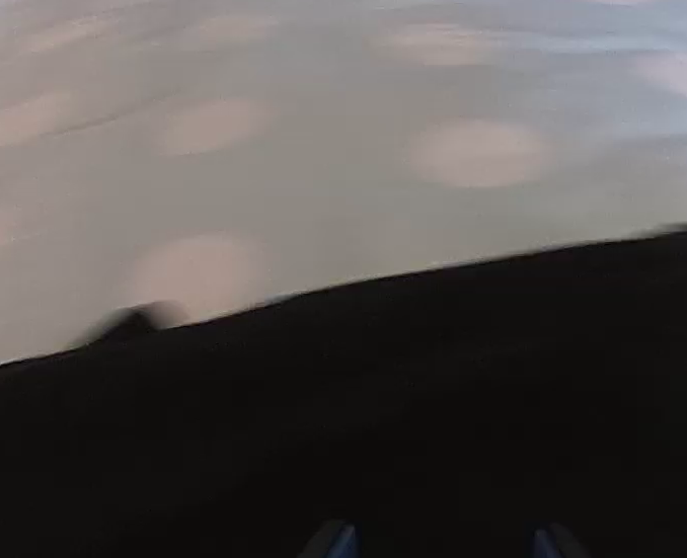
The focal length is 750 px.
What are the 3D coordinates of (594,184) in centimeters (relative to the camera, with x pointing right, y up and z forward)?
(13.1, 5.2, 38.3)

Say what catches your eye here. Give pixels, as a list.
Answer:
- garment [359, 408]

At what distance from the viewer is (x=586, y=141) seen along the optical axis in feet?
1.347

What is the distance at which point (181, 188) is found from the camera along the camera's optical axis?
1.383 ft

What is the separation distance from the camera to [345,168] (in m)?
0.416

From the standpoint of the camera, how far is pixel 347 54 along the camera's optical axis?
512 mm

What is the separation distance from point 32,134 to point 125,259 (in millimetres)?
179

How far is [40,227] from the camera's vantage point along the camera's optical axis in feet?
1.367

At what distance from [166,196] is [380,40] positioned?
20.3cm

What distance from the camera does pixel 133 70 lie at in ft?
1.771

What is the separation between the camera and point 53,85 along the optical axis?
54.5 centimetres

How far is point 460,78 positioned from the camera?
0.472m

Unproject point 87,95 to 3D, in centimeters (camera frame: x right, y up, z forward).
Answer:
(-18.8, 13.5, 52.2)
